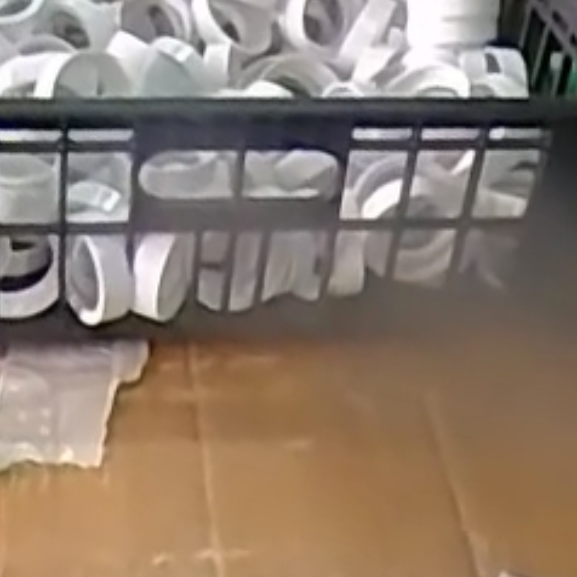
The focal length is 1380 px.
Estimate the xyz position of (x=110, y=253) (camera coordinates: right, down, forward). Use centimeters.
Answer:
(-8.2, -1.6, 63.0)

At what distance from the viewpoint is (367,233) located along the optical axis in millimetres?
649

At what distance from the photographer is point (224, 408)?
0.641m

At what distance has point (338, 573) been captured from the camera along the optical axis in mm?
562

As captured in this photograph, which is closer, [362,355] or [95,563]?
[95,563]

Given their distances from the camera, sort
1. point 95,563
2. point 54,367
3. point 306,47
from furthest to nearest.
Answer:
point 306,47
point 54,367
point 95,563

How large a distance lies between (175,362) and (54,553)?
0.135 metres

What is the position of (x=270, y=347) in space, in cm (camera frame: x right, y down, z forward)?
(-0.9, 2.9, 67.8)

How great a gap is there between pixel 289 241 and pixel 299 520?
135mm

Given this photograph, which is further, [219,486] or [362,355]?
[362,355]

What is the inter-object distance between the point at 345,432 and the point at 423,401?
4.2 cm

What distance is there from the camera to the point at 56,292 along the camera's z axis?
0.658m

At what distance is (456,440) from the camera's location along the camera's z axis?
0.635m

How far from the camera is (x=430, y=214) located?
0.662m

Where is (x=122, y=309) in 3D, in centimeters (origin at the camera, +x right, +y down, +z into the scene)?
(-7.8, 1.0, 64.5)

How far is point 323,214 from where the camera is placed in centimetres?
64.7

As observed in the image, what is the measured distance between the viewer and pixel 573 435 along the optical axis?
2.116ft

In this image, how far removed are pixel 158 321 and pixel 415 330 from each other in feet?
0.427

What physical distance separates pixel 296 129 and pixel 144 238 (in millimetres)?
94

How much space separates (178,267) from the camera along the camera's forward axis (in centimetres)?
64.7

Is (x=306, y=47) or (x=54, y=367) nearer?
(x=54, y=367)

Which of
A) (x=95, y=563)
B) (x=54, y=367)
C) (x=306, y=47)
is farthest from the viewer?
(x=306, y=47)

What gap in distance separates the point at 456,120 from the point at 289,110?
8.2 centimetres
